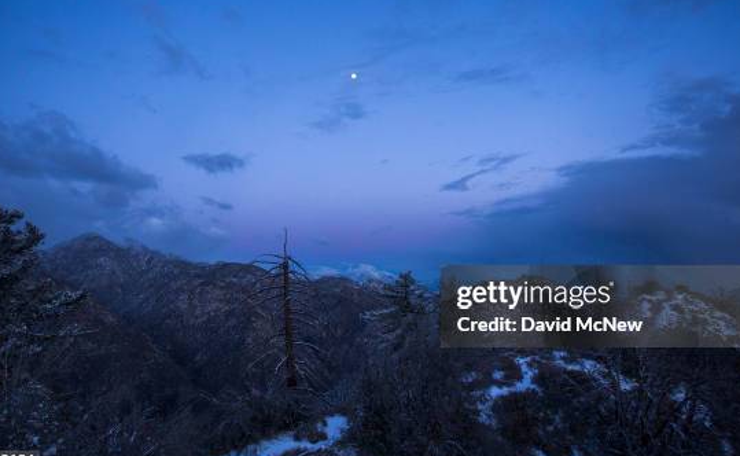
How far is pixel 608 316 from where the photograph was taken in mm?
21181

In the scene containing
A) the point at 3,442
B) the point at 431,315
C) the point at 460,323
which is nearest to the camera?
the point at 3,442

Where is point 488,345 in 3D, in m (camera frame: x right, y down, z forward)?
(6.85, 6.88, 20.09)

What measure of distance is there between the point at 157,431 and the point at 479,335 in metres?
19.7

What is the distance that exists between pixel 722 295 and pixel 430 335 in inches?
1011

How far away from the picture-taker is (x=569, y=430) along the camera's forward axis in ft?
37.3

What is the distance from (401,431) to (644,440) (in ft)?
24.6

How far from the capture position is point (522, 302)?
2613cm

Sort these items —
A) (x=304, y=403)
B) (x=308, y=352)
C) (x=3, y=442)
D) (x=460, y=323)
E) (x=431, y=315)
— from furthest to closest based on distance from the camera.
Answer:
(x=431, y=315), (x=460, y=323), (x=308, y=352), (x=304, y=403), (x=3, y=442)

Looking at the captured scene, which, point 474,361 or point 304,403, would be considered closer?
point 304,403

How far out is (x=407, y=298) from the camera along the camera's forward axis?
27.7 m

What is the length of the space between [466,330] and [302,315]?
1214 centimetres

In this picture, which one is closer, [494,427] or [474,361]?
[494,427]

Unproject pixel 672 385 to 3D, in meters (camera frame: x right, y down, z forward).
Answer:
(8.57, 4.49, 9.91)

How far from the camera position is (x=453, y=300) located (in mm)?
22797

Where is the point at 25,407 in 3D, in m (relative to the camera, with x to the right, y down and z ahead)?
(-4.94, 2.58, 4.86)

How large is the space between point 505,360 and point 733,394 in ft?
26.0

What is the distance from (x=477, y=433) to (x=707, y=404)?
7012 mm

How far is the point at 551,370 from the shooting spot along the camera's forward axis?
49.6ft

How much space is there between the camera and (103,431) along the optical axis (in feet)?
17.8

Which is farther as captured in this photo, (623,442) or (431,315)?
(431,315)

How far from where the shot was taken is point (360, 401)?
35.0 feet

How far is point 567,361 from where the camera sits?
1638cm
